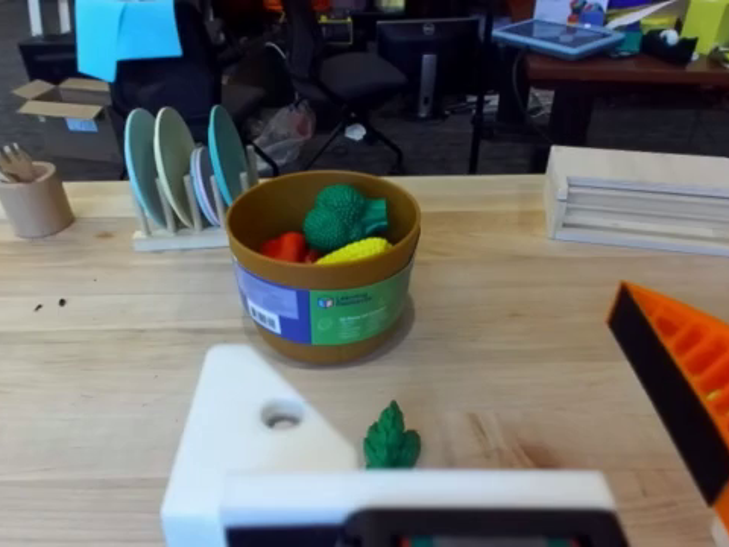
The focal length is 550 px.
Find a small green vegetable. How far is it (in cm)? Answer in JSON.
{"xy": [392, 445], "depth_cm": 32.4}
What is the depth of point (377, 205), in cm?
41.5
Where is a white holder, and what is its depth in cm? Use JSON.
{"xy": [175, 237], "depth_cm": 54.2}
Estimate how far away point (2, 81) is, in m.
4.08
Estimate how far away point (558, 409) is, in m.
0.38
